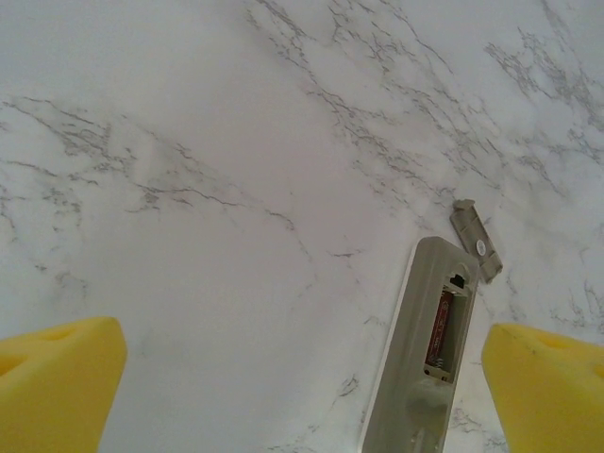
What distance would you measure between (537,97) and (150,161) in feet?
1.045

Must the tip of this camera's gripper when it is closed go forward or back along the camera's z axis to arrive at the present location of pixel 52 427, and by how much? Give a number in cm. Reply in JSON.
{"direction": "back", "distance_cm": 2.5}

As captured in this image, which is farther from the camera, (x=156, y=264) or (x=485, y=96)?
(x=485, y=96)

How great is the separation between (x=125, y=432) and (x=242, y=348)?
5.8 centimetres

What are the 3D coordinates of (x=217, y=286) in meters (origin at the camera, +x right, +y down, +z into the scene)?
(-0.039, 0.029, 0.174)

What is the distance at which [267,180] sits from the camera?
192mm

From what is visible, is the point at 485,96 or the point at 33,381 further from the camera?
the point at 485,96

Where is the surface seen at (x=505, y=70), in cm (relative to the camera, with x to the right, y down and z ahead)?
(16.6, -12.6, 29.8)

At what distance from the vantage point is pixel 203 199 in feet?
0.579

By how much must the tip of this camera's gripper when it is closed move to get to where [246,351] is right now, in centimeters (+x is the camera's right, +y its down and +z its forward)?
(-2.7, 3.1, 8.2)

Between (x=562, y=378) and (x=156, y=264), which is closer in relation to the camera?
(x=562, y=378)

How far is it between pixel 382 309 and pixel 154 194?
0.455 feet

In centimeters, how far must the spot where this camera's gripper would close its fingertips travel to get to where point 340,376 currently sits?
11.6

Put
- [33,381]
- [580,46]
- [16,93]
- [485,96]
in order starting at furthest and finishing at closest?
[580,46], [485,96], [16,93], [33,381]

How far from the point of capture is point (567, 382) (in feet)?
0.215

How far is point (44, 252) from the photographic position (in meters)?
0.145

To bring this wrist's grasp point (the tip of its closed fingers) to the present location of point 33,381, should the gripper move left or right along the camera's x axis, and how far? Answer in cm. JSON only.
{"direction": "left", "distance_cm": 4.8}

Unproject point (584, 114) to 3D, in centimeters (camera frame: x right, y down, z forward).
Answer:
(26.9, -10.4, 34.6)

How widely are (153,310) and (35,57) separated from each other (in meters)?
0.117

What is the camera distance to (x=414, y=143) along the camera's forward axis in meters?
0.243

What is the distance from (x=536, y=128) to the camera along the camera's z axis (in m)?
0.308

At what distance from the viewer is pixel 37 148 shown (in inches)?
5.85

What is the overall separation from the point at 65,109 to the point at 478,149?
25.7 centimetres

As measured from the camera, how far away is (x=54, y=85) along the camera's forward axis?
0.154 m

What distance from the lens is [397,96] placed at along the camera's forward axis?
24.1 cm

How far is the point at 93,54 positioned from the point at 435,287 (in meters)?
0.205

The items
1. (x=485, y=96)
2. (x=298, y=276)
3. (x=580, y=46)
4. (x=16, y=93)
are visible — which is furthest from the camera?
(x=580, y=46)
